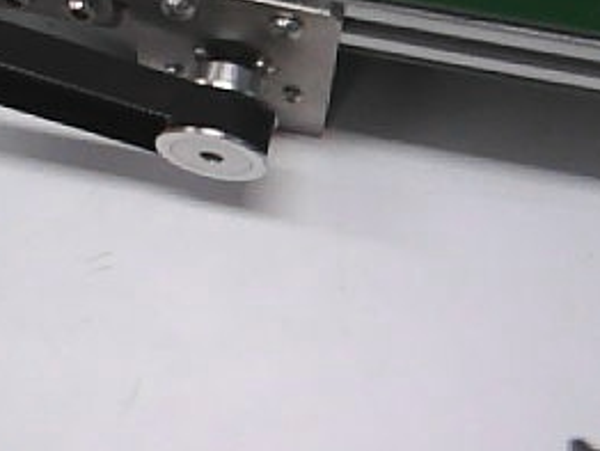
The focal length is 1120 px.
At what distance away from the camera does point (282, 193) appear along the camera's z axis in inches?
11.93

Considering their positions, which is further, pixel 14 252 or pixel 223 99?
pixel 14 252

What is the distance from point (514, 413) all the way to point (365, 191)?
7.0cm

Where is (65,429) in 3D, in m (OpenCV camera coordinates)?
(-0.060, 0.052, 0.282)

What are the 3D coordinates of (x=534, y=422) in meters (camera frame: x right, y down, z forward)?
(0.060, 0.050, 0.285)

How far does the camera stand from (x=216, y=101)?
0.260 m

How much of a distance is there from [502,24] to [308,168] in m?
0.080

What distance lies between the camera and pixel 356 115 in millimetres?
311

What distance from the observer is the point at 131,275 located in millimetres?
295

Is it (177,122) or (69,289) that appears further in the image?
(69,289)

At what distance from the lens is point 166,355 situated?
289 mm

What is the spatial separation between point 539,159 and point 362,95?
0.051 meters

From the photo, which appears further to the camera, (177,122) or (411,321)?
(411,321)

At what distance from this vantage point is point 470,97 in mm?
313

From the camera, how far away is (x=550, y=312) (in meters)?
0.294

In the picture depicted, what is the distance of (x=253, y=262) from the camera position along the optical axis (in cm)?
29.7

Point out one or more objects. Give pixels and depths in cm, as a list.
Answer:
- white tabletop (305,367): 28.9 cm

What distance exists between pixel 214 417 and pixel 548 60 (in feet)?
0.392
